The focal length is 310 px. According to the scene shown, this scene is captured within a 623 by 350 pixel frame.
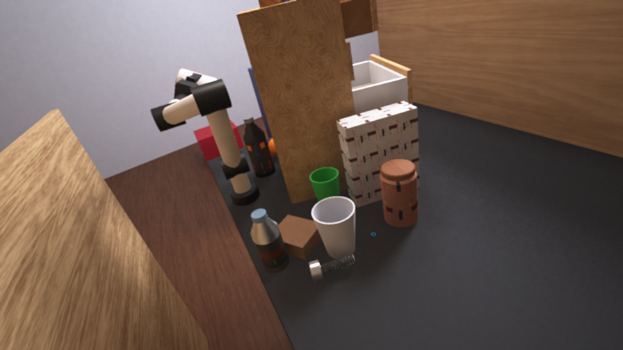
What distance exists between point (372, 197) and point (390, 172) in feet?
0.52

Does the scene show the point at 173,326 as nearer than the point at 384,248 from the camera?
No

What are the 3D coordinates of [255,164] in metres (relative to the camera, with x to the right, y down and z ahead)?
(-0.179, -0.034, 0.981)

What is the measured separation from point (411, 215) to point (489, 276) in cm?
18.0

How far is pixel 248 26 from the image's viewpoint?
2.028 ft

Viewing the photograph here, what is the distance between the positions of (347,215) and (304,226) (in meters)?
0.10

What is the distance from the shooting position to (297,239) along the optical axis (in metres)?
0.66

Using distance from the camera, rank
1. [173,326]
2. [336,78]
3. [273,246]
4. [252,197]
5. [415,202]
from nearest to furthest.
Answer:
[273,246] → [415,202] → [336,78] → [252,197] → [173,326]

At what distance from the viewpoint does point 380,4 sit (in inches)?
49.17

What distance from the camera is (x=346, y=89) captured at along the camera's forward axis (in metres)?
0.71

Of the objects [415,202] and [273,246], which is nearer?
[273,246]

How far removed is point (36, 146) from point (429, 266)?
915 mm

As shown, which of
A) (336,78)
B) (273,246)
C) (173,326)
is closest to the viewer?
(273,246)

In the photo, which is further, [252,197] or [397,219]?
[252,197]

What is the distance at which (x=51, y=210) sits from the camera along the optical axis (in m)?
0.67

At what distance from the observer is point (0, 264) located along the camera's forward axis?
46.8 cm

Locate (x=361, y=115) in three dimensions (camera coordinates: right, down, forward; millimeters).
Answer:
(116, -137, 708)

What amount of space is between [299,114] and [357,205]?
0.27m

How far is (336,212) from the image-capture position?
65.7 centimetres

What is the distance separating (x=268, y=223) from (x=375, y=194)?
0.978ft

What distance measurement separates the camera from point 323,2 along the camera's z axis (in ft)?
2.04

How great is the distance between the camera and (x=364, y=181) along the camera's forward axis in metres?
0.74

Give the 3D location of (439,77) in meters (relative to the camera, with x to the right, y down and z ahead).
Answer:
(0.468, -0.358, 1.127)
